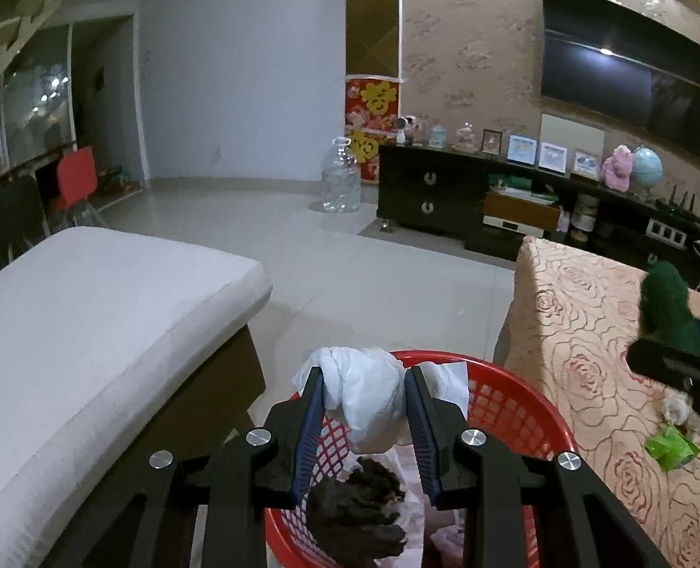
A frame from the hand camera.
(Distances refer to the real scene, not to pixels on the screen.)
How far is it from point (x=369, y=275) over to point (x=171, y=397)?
0.98 m
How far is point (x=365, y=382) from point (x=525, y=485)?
0.07 m
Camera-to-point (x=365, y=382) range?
0.11 m
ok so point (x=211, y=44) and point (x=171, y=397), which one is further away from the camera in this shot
Point (x=211, y=44)
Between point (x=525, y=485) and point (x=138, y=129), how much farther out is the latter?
2.56 m
